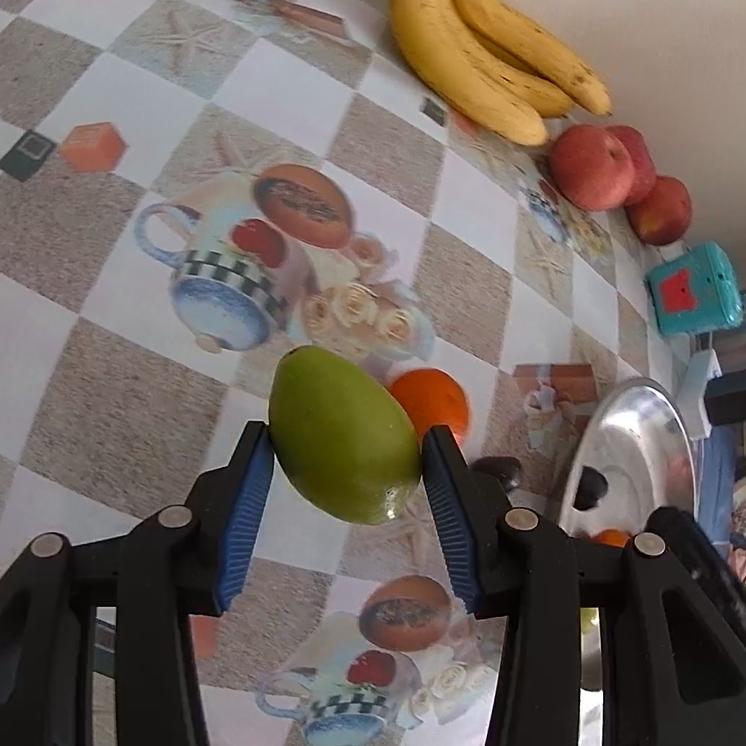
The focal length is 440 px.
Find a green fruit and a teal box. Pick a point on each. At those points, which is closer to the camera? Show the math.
Green fruit: pixel (344, 441), depth ≈ 10.3 cm
Teal box: pixel (693, 288), depth ≈ 32.4 cm
Compare the depths: 10.3 < 32.4
Answer: green fruit
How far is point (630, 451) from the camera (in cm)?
28.4
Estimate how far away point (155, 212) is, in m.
0.172
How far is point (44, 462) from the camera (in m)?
0.127
